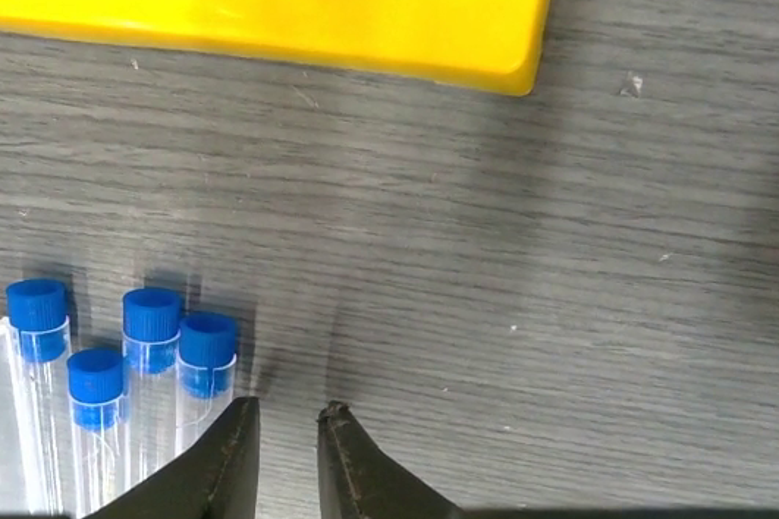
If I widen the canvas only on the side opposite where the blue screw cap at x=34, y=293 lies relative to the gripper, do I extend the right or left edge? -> right
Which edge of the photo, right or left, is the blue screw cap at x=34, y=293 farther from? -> right
